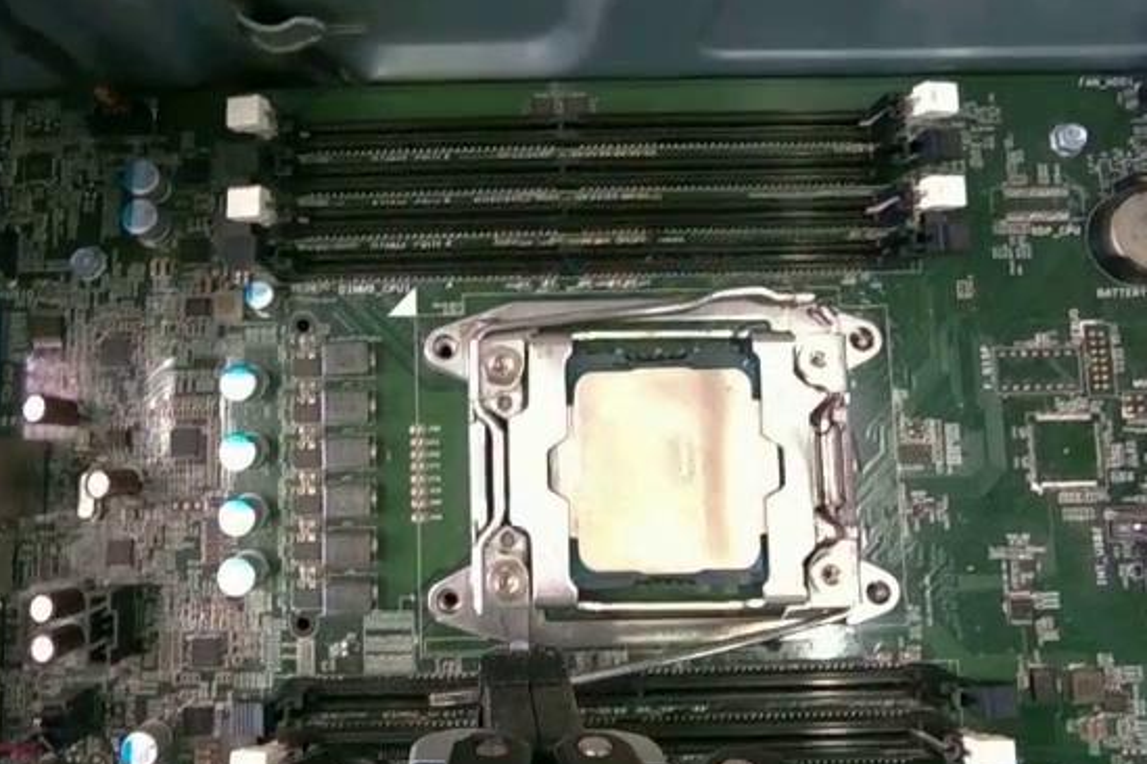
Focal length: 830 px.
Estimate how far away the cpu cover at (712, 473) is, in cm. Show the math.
True span: about 8.2 cm
Endpoints: (470, 489), (849, 465)
Span in the image = sqrt((849 - 470)^2 + (489 - 465)^2) = 380 px
Distance from the camera = focal length * true span / span in the image = 830 * 8.2 / 380 = 17.9 cm
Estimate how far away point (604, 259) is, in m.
0.185
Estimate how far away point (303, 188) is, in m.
0.186
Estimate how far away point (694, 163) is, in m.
0.189
